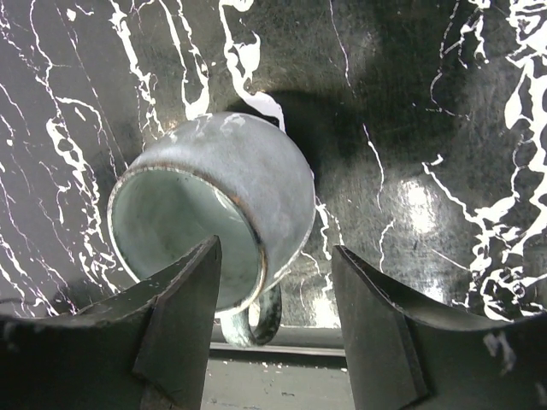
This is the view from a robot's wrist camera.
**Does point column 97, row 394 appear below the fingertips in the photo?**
yes

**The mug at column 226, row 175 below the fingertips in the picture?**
no

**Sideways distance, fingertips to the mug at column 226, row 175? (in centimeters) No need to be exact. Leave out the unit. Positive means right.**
-2

